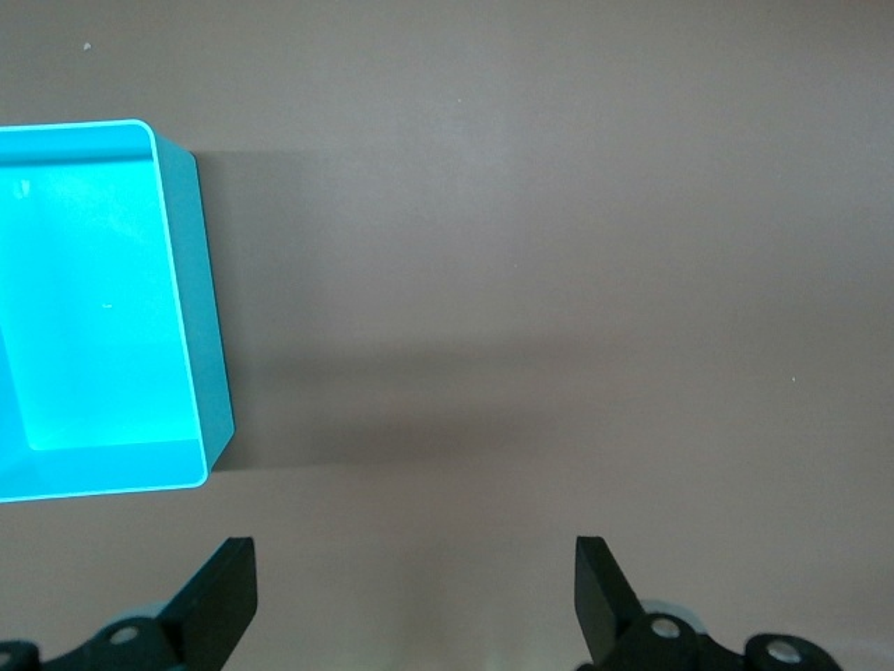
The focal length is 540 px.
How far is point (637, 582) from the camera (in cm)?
64.8
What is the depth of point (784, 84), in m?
0.537
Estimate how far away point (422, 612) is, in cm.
64.4
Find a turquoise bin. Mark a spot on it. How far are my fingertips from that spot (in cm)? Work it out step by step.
Where the fingertips would meet: at (417, 546), depth ≈ 16.4 cm
Turquoise bin: at (196, 322), depth ≈ 50.0 cm
Forward = object depth - fingertip depth = 50.0 - 16.4 = 33.6 cm
Right of the fingertips ≈ -22.6 cm
Down from the fingertips ≈ -8.0 cm
Straight-line distance = √(forward² + right² + down²) = √(33.6² + (-22.6)² + (-8.0)²) = 41.3 cm
